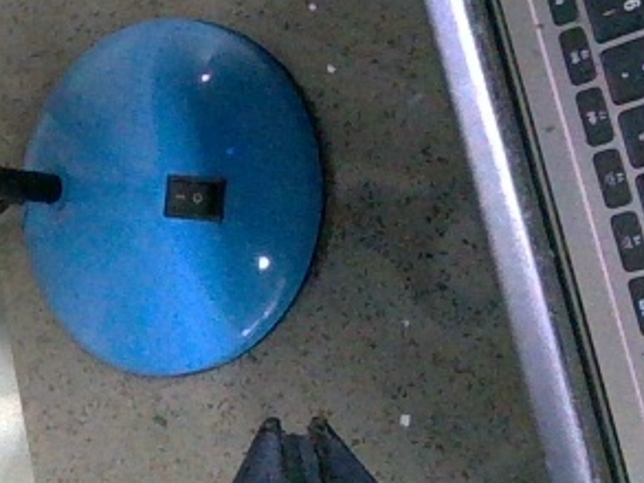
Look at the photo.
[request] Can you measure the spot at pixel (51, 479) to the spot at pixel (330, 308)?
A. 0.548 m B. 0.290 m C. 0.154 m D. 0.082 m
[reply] C
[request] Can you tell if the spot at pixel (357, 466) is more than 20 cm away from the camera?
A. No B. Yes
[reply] A
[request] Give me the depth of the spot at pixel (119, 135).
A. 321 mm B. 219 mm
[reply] A
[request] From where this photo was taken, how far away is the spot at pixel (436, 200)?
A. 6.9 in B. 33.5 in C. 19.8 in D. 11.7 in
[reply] D
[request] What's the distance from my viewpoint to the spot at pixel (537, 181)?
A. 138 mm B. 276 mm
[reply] B
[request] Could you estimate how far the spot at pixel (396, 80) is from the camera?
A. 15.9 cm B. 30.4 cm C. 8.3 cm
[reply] B
